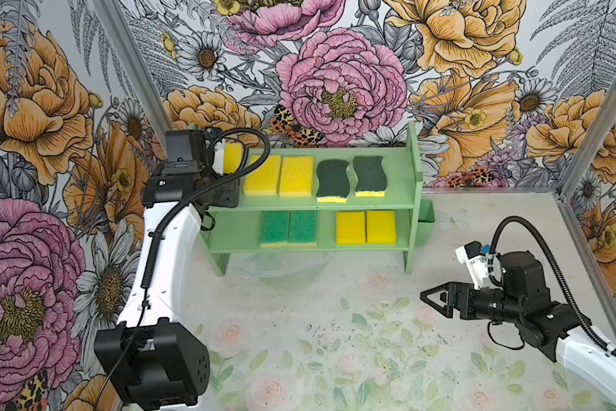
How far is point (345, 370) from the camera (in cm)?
87.7
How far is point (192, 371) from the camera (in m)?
0.465
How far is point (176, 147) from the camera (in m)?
0.610
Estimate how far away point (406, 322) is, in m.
0.956
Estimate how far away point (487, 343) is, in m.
0.921
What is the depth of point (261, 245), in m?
0.934
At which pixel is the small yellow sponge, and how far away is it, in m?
(350, 225), 0.960 m
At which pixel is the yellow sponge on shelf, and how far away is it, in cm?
(381, 225), 96.2 cm
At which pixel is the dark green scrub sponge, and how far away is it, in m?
(371, 183), 0.846 m
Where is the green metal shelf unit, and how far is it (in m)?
(299, 201), 0.834 m
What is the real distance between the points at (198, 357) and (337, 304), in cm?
51.6
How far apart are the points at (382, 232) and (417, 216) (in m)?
0.126
